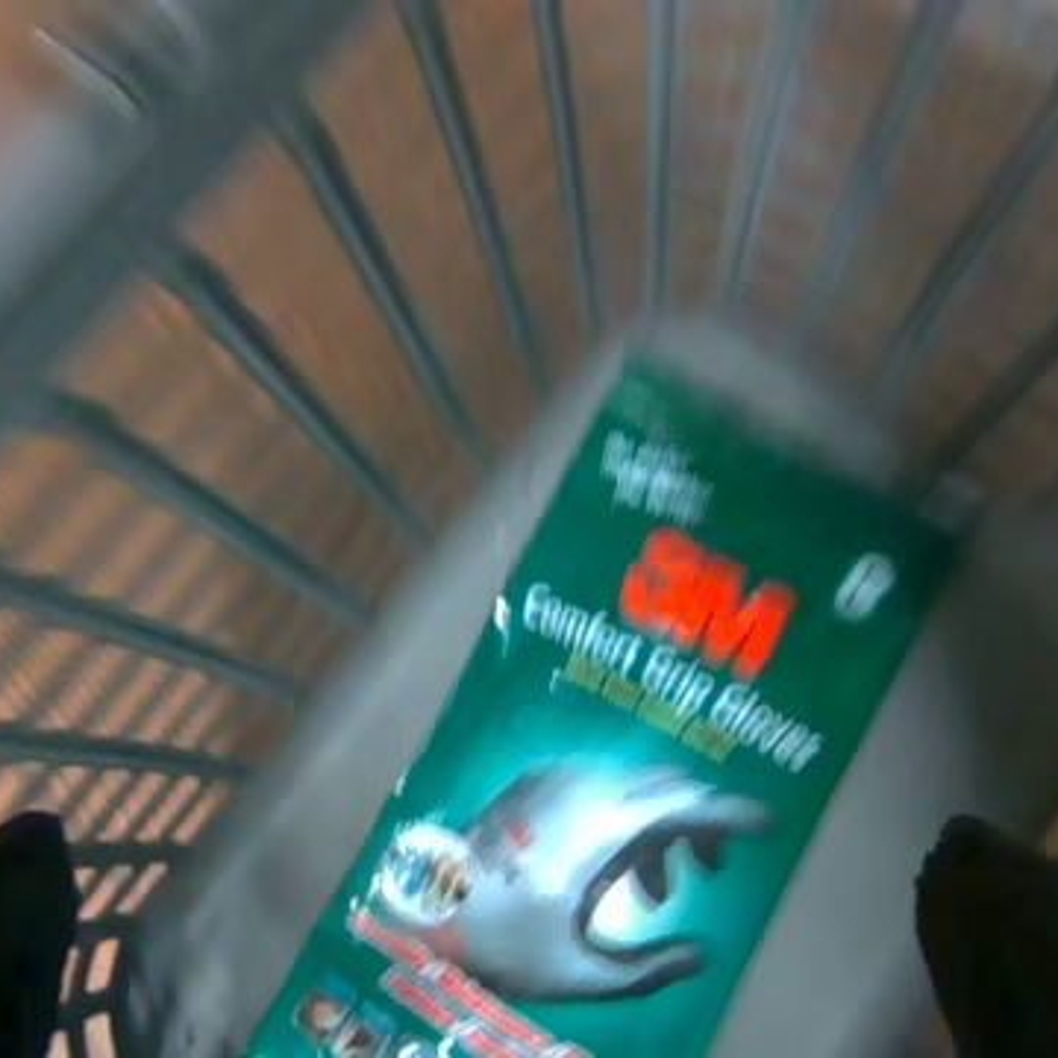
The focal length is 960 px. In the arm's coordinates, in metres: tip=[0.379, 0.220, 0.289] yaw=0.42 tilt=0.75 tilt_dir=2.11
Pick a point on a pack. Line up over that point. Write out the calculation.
Pack: pixel (551, 909)
Where the gripper would land: (559, 828)
Offset right in the picture ≈ -0.003 m
Offset up in the picture ≈ -0.027 m
Picture right, in the arm's axes = (cos(yaw), sin(yaw)) = (cos(0.42), sin(0.42)) = (0.913, 0.408)
Picture up, in the arm's axes = (-sin(yaw), cos(yaw)) = (-0.408, 0.913)
Move = offset right × picture right + offset up × picture up = -0.003 × (0.913, 0.408) + (-0.027) × (-0.408, 0.913) = (0.008, -0.026) m
New position = tip + move = (0.379, 0.220) + (0.008, -0.026) = (0.387, 0.194) m
Distance to move = √(0.008² + (-0.026)²) = 0.027 m
Lined up to begin with (within 0.02 m)? 0.027 ≥ 0.02, so no
